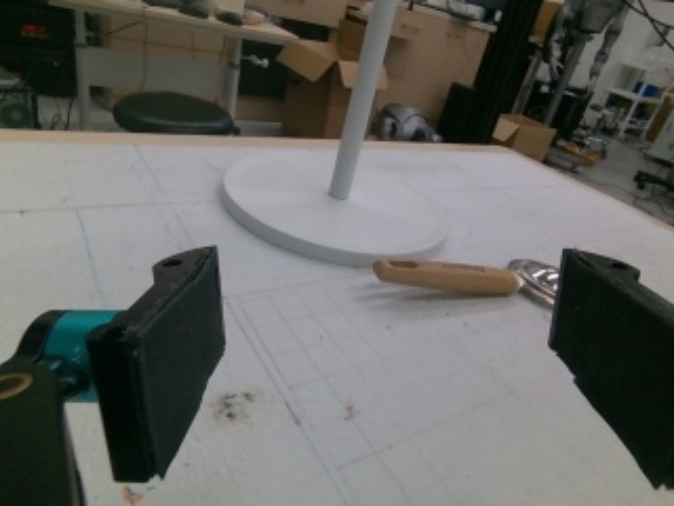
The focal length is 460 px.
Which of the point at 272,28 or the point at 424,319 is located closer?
the point at 424,319

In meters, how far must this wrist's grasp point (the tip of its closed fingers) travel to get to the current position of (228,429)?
0.127

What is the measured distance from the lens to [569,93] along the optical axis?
356.3 centimetres

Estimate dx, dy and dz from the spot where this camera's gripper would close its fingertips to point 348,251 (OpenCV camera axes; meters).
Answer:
(-0.003, -0.008, 0.224)

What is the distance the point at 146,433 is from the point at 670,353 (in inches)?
3.08

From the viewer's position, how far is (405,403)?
23.5cm

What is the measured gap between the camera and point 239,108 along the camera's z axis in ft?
8.917

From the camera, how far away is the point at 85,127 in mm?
1831

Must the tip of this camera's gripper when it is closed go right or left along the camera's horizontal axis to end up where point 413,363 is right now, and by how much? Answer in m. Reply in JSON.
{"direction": "right", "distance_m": 0.033}

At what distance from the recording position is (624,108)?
4489 mm

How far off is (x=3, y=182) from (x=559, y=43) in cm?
388.6

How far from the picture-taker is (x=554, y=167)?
3327 millimetres

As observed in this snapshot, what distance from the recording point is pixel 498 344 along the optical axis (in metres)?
0.295

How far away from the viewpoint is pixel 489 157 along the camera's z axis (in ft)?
2.341

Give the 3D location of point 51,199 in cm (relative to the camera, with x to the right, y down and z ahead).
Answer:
(-20.9, -3.9, 33.6)

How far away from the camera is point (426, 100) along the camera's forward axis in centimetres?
332.8

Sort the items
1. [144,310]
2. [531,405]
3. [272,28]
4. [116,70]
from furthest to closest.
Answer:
[116,70]
[272,28]
[531,405]
[144,310]

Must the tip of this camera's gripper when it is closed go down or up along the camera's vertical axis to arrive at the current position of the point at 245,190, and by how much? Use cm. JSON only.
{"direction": "up", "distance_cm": 6.0}

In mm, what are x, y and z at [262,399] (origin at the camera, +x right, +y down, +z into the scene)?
(-36, 70, 220)

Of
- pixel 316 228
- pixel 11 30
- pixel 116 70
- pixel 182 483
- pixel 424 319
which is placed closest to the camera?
pixel 182 483

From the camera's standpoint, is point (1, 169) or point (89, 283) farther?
point (1, 169)

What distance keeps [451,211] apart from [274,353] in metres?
0.294

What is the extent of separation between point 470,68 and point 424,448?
3.640 m

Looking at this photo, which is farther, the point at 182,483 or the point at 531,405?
the point at 531,405

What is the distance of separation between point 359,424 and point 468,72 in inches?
143.38

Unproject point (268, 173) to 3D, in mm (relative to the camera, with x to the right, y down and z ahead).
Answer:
(-65, -75, 436)
